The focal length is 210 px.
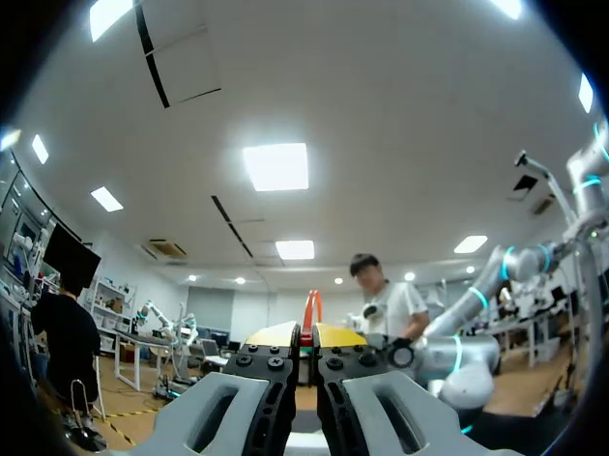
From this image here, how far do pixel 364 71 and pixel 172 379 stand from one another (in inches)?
146.60

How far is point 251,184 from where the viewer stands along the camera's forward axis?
2209mm

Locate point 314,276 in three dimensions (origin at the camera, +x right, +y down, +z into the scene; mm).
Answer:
(227, 1100, 4531)

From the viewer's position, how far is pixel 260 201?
2.461 m

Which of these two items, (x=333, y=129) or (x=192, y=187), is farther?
(x=192, y=187)

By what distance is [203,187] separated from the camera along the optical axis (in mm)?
2211

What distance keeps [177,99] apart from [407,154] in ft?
7.255

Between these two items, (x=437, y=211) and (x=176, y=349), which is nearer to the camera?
(x=176, y=349)

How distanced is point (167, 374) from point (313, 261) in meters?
3.993

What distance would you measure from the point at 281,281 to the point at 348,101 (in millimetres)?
4263

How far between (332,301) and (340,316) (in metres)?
0.472

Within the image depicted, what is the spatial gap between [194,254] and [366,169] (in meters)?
3.578

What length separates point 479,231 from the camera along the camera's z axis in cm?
301.5

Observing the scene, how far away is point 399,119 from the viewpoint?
1461 millimetres

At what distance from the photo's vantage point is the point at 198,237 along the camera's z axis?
319.4cm

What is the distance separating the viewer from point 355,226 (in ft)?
9.648

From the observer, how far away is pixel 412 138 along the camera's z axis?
161.4 centimetres

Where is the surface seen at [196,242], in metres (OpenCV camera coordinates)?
(-1.958, 0.256, 3.356)

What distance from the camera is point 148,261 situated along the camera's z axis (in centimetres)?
412.9

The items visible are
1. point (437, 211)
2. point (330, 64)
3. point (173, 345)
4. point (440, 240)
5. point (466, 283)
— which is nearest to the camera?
point (330, 64)

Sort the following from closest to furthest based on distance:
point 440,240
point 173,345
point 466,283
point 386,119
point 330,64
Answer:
point 330,64 < point 386,119 < point 173,345 < point 440,240 < point 466,283

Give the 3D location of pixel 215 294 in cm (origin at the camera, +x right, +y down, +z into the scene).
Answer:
(-280.6, 204.3, 574.2)

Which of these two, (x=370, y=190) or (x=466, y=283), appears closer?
(x=370, y=190)
